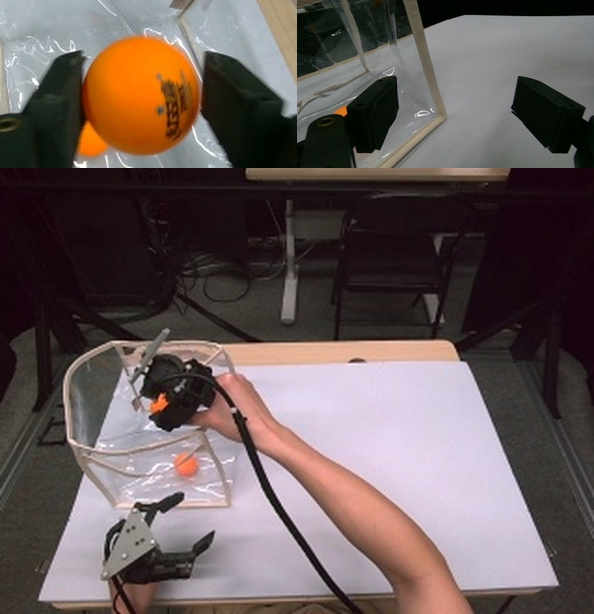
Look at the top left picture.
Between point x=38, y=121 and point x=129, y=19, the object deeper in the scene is point x=129, y=19.
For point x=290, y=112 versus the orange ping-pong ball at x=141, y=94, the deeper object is point x=290, y=112.
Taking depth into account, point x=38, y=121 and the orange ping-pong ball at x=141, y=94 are 2.7 centimeters apart.
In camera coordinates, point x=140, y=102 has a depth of 8.0 centimeters.
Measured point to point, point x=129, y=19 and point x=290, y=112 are 22.4 centimeters apart.
